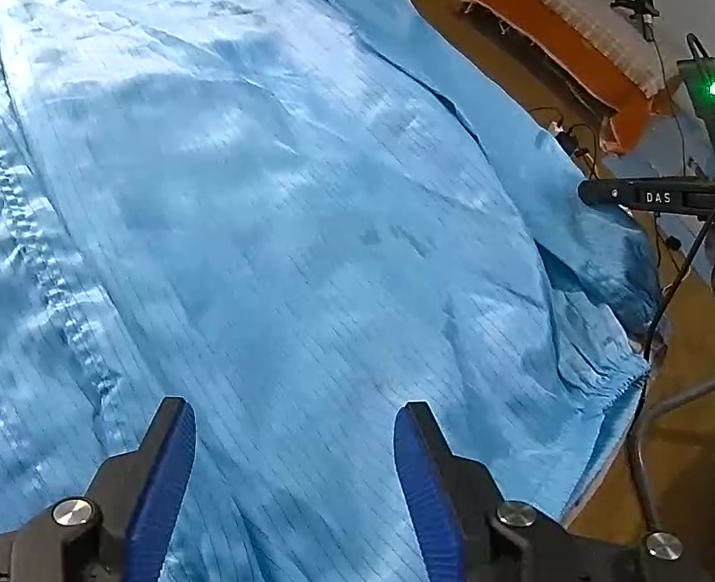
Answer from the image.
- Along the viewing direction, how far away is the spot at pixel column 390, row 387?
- 23.3 centimetres
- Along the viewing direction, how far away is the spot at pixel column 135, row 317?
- 20.2 centimetres
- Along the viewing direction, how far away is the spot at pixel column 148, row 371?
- 18.1 centimetres
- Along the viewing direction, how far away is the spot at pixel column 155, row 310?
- 20.8 centimetres
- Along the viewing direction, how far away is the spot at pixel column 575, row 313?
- 29.4 centimetres
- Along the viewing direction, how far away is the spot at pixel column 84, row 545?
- 6.5 centimetres
